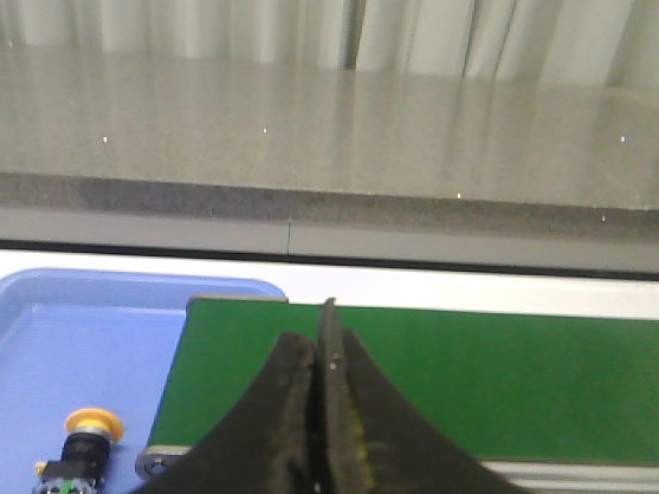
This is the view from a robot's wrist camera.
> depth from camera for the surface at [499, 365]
~16.4 in
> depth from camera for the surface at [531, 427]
~14.5 in
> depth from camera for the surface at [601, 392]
~15.8 in
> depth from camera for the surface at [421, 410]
~14.7 in
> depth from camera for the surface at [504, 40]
~41.3 in
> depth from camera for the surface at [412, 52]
~41.0 in
